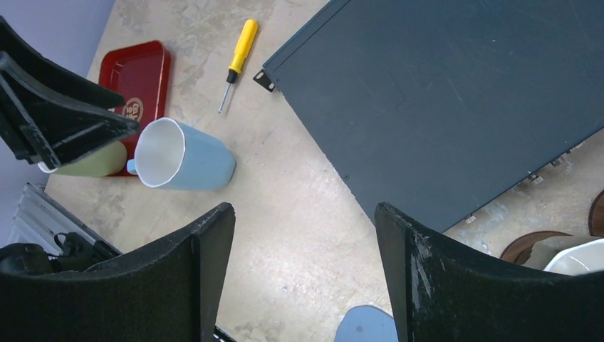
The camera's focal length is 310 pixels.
the screwdriver at (250, 28) left-right relation to gripper	Left
the brown coaster at (516, 252) side relative to gripper (left/right)	Right
camera-to-brown coaster at (516, 252) distance	0.295 m
